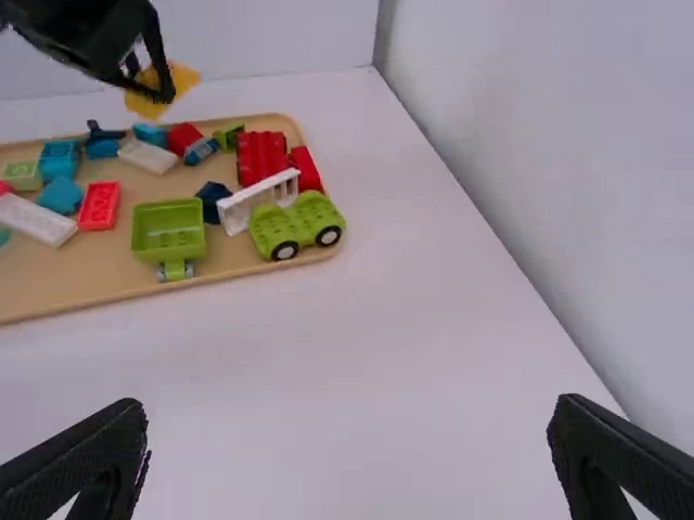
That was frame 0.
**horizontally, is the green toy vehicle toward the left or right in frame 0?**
left

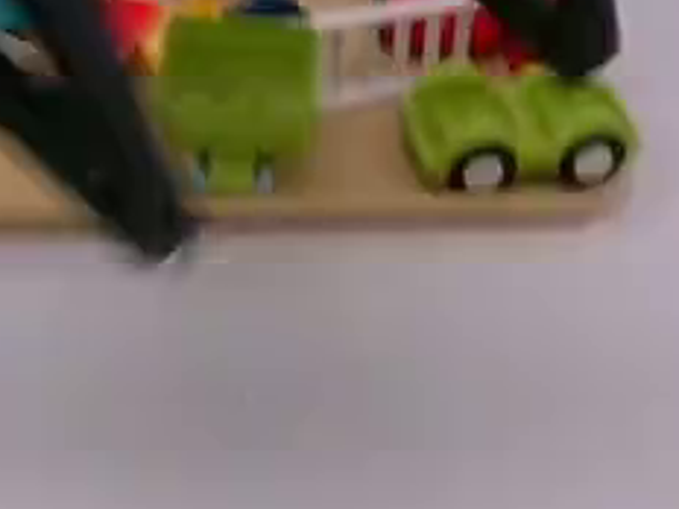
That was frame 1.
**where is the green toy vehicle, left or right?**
right

